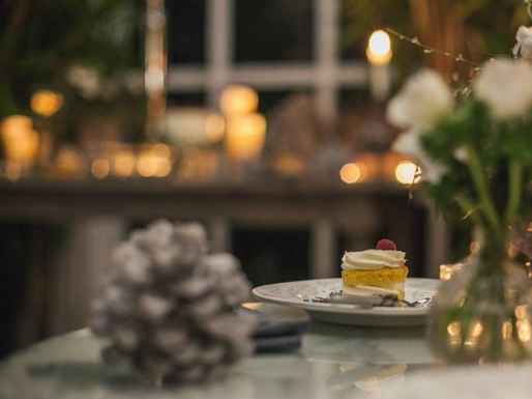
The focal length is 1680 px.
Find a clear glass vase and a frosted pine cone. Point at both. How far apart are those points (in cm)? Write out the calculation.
Clear glass vase: pixel (485, 311), depth ~ 116.7 cm
Frosted pine cone: pixel (174, 306), depth ~ 112.2 cm
Offset in the image plane ~ 21.1 cm
Depth offset = 116.7 - 112.2 = 4.5 cm
Straight-line distance = sqrt(offset in the image plane**2 + depth offset**2) = sqrt(21.1**2 + 4.5**2) = 21.6 cm
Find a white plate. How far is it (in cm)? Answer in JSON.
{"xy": [347, 309], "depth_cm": 138.4}
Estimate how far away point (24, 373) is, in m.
1.18
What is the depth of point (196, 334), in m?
1.13
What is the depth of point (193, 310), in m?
1.12
